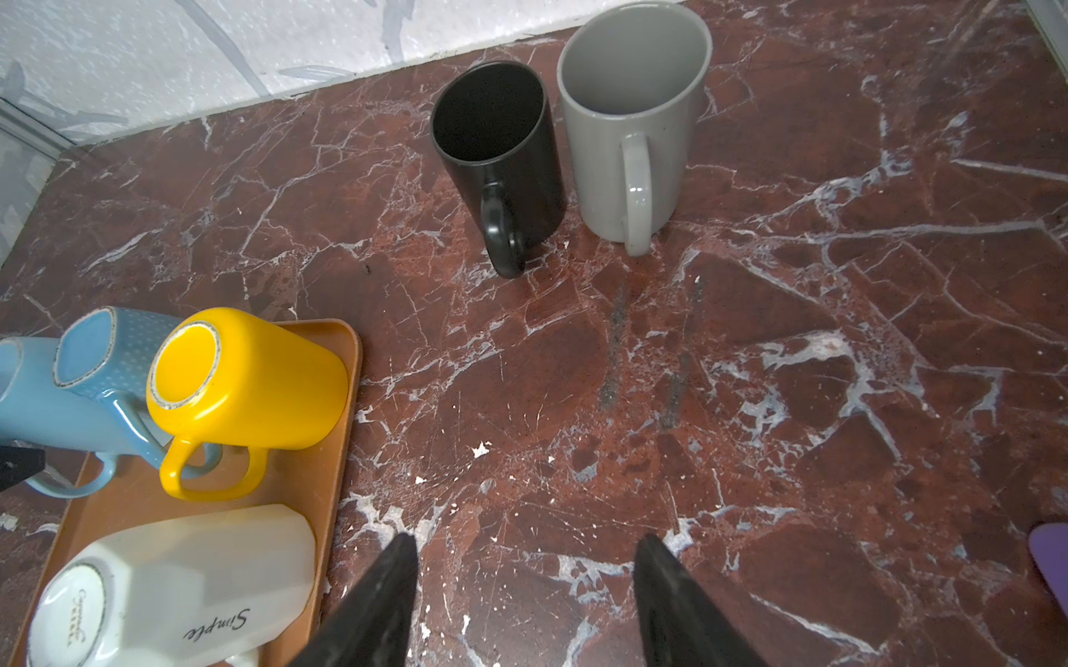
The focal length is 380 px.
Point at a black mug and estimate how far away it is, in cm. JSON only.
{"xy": [491, 119], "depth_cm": 28.0}
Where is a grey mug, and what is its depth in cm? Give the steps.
Pixel: (636, 59)
Edge pixels: (565, 119), (692, 134)
Size in pixels = √((692 - 565)² + (134 - 119)²) = 128 px
True size ≈ 7.2 cm
Distance from the camera = focal length · true size / size in pixels = 380 · 7.2 / 128 = 21.4 cm
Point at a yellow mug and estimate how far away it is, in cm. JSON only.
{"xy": [246, 385], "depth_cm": 22.7}
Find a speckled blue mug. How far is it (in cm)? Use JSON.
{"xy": [109, 346], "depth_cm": 24.1}
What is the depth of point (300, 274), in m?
0.37
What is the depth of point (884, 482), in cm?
21.1
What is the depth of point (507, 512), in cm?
25.5
